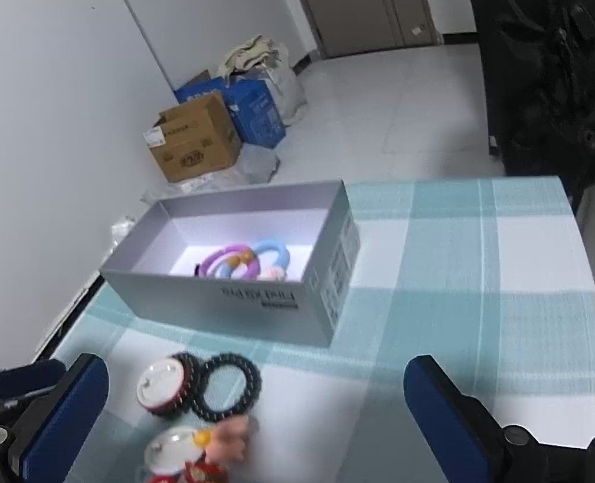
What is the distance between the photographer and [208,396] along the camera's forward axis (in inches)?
8.62

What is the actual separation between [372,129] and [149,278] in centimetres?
127.6

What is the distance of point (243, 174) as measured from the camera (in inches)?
46.02

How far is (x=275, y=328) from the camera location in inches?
8.85

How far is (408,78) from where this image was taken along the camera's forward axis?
5.483 ft

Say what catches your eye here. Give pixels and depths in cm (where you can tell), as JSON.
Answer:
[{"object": "rings", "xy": [248, 259]}, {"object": "bracelet", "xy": [230, 389]}, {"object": "black bag", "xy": [543, 20]}, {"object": "cases", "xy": [162, 383], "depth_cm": 21.9}, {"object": "box", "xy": [248, 301], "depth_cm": 21.3}, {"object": "pink charm", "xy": [233, 439], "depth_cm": 17.4}]

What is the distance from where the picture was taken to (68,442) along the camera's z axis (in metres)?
0.067

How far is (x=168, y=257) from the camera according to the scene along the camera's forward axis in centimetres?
33.4

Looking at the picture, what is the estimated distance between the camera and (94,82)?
0.981m

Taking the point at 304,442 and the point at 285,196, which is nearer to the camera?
the point at 304,442

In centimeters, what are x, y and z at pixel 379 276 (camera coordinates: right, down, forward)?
(5.9, 2.5, 25.6)

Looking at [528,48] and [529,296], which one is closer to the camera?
[529,296]

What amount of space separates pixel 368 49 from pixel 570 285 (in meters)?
2.464

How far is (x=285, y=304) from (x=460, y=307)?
11.1 centimetres

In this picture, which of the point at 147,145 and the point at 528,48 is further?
the point at 147,145

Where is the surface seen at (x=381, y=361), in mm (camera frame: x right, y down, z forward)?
(51, 70, 203)

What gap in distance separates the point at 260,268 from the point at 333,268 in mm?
82

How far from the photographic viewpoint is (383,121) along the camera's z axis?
138.3 centimetres
